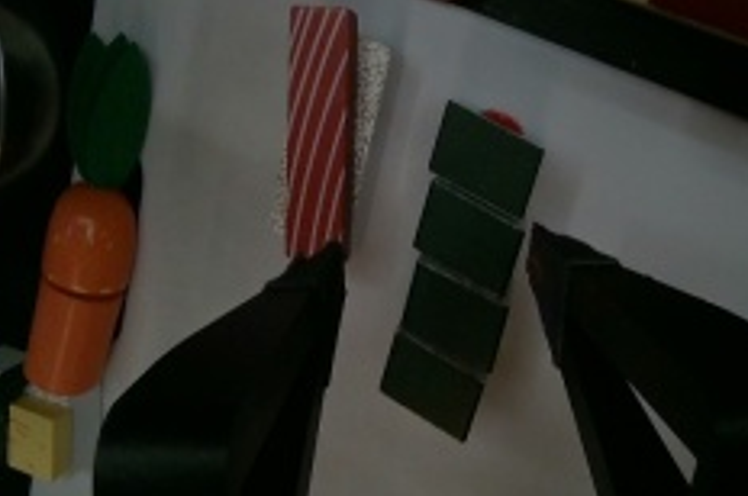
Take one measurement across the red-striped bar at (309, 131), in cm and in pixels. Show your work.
Actual size ~ 2.7 cm
Opposite edges: (287, 131), (351, 132)
Size in the image = sqrt((351 - 287)**2 + (132 - 131)**2) = 64 px
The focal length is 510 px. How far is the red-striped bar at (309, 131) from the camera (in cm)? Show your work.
Depth = focal length * actual size / size in the image = 510 * 2.7 / 64 = 21.5 cm
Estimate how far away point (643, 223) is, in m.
0.211
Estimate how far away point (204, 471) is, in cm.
7.0
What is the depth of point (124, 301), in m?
0.272
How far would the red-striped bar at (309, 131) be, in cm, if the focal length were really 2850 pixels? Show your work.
Depth = focal length * actual size / size in the image = 2850 * 2.7 / 64 = 120.2 cm
